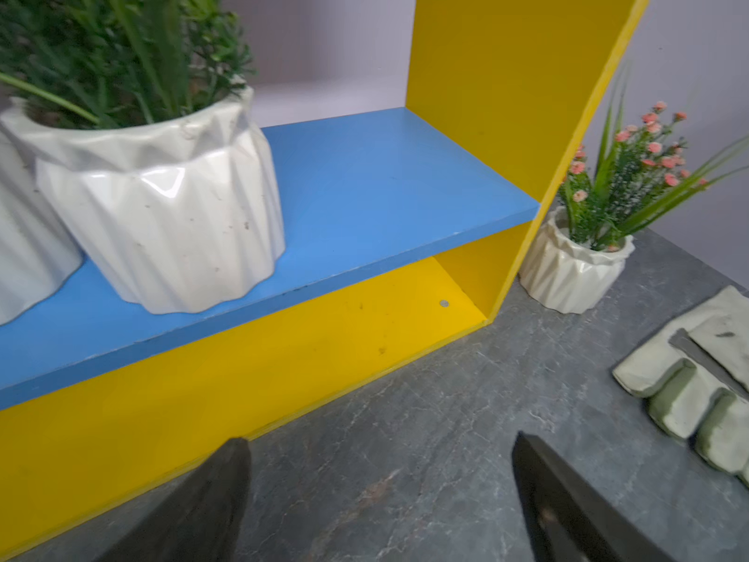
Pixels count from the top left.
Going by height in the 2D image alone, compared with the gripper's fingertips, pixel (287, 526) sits lower.
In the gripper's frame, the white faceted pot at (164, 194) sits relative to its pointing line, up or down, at 6.1 cm up.
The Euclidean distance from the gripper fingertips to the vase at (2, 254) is 17.9 cm.
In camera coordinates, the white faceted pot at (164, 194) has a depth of 11.8 cm.
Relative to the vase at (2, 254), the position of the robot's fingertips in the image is lower.
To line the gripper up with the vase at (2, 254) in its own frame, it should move 16.3 cm left and 3.4 cm up.
